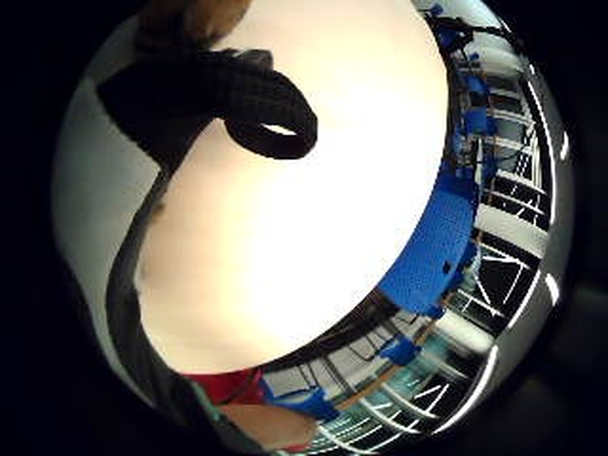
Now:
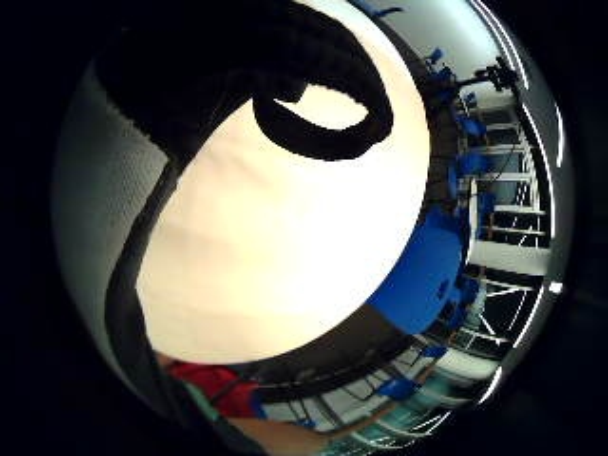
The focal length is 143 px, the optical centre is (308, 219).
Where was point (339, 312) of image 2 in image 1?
[324, 328]
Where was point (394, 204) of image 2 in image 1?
[418, 152]
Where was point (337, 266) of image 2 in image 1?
[308, 285]
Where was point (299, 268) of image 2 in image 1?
[227, 302]
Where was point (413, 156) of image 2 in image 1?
[435, 83]
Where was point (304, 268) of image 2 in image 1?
[238, 300]
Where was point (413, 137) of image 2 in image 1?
[430, 59]
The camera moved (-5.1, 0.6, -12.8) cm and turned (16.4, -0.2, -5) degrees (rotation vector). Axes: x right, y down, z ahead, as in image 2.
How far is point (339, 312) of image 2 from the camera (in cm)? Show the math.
Match in image 1: (324, 328)
Lens distortion: too large to triangulate
Depth by eye ≈ 23.9 cm
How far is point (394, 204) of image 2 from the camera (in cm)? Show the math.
Match in image 1: (418, 152)
Lens distortion: too large to triangulate
Depth by eye ≈ 25.9 cm
